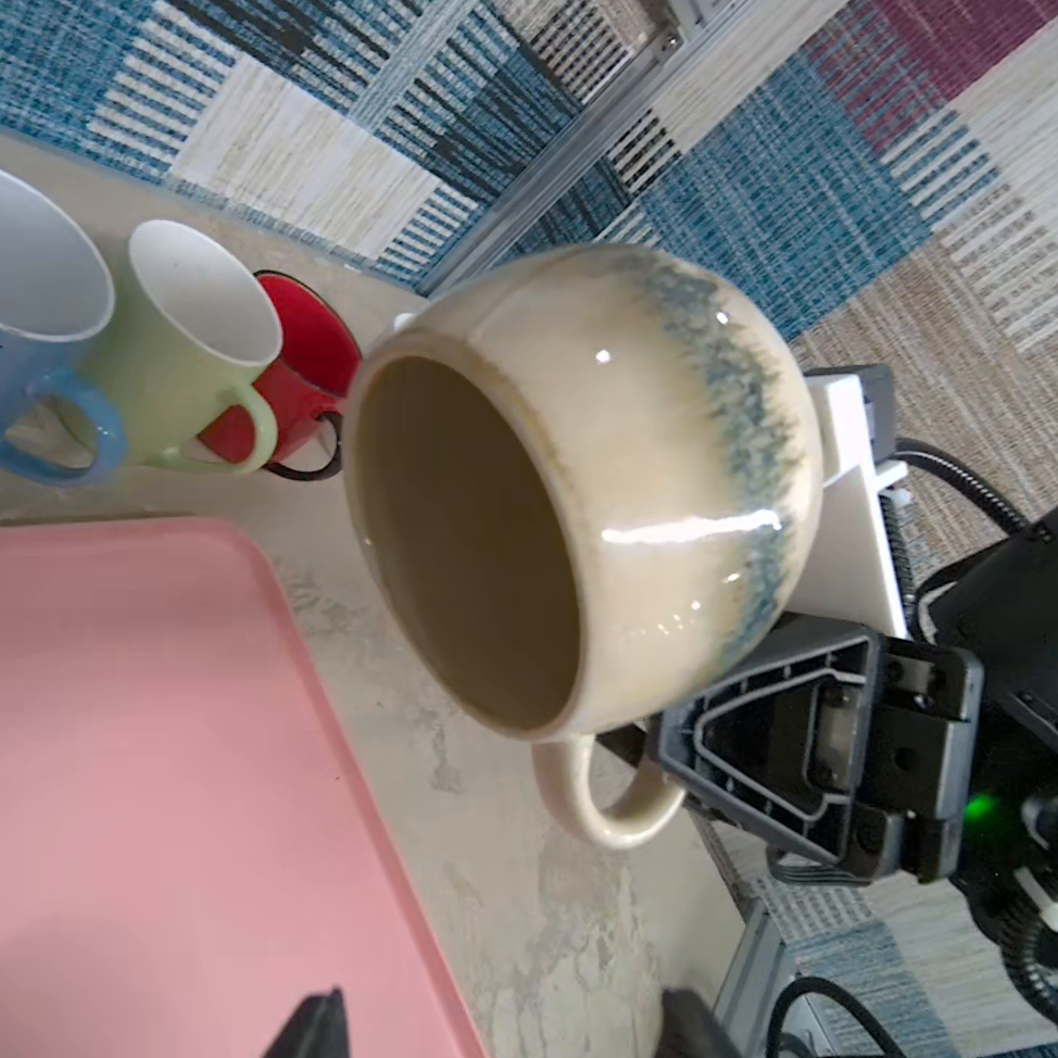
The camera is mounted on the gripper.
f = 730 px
Prompt: Is the x-value of the cream mug @ 584,431 larger than that of the green mug @ 158,390 in the image?
Response: Yes

Prompt: If a robot told to pick up whichever of the green mug @ 158,390 or the cream mug @ 584,431 is on the left grabbed the wrong one, which did it grab?
Response: The cream mug

Prompt: Moving straight from the camera at a steady speed, which of the green mug @ 158,390 or the cream mug @ 584,431 would be reached later?
Response: The green mug

